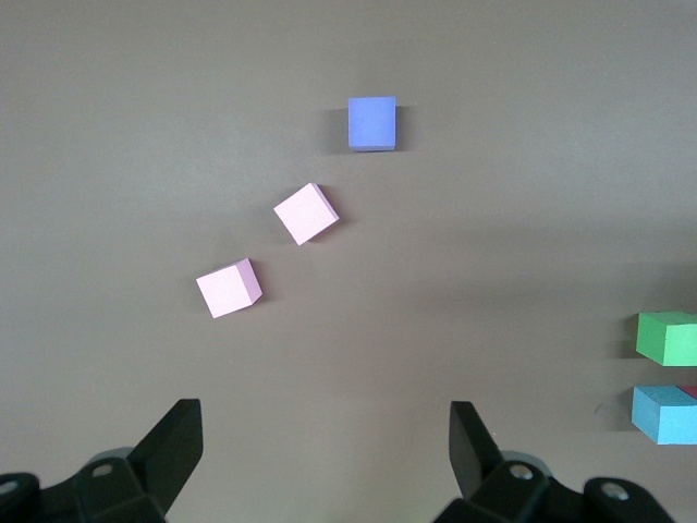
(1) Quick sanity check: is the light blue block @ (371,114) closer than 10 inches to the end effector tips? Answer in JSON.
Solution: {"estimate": false}
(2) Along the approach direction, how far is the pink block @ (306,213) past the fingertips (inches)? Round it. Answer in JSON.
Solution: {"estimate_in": 16}
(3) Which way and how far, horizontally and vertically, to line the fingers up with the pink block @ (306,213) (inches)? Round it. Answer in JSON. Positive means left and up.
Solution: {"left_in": 2, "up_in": 4}
